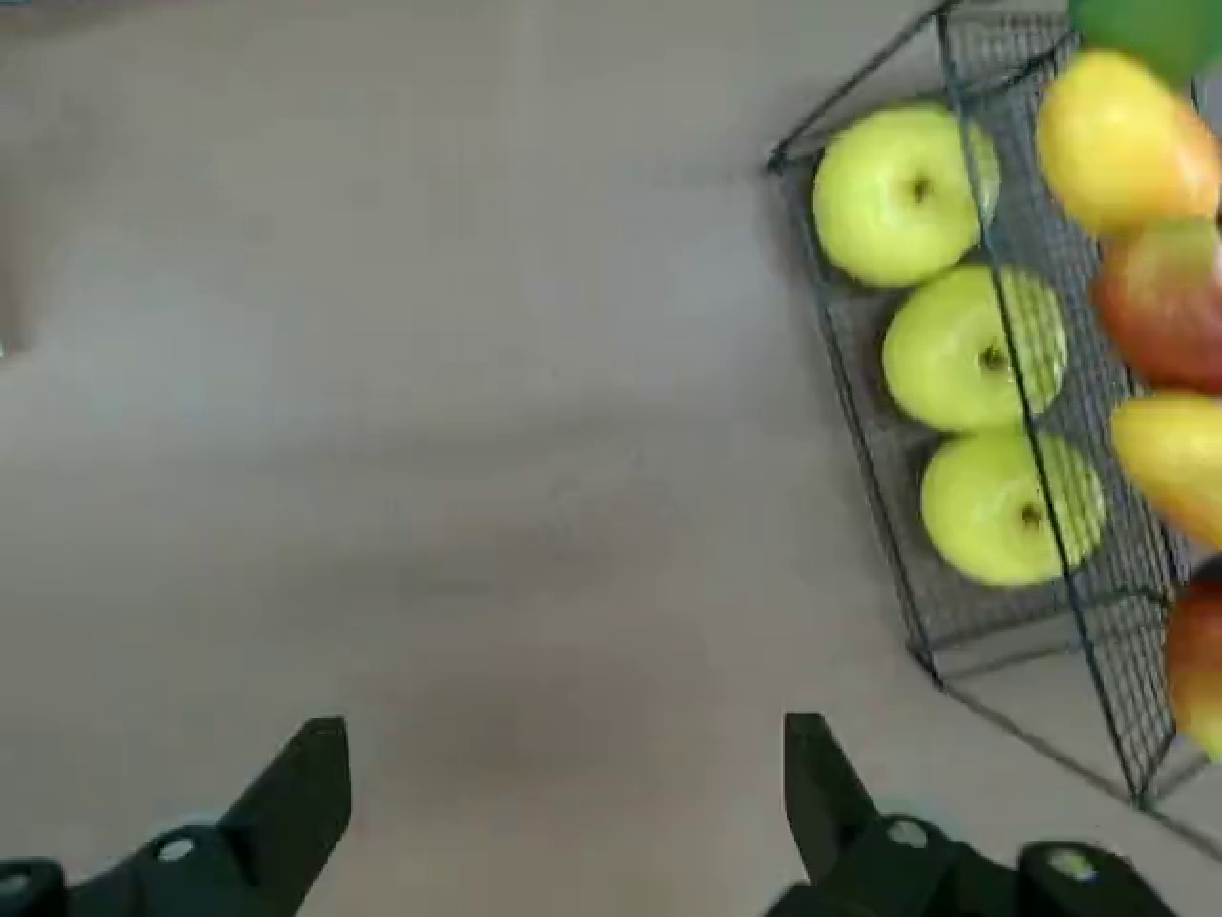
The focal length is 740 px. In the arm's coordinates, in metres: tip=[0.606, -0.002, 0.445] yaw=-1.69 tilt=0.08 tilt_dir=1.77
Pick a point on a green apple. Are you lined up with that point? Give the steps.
Green apple: pixel (898, 220)
Going straight down, the gripper lands at: (646, 453)
Error right in the image ~ 0.156 m
Error up in the image ~ 0.157 m
Image right, in the arm's axes = (cos(yaw), sin(yaw)) = (cos(-1.69), sin(-1.69)) = (-0.119, -0.993)
Image up, in the arm's axes = (-sin(yaw), cos(yaw)) = (0.993, -0.119)
Move = error right * image right + error up * image up = 0.156 * (-0.119, -0.993) + 0.157 * (0.993, -0.119) = (0.137, -0.174) m
Target = tip + move = (0.606, -0.002) + (0.137, -0.174) = (0.743, -0.176) m
Length of the move = sqrt(0.137**2 + (-0.174)**2) = 0.221 m
Lined up (within 0.02 m)? 0.221 >= 0.02, so no
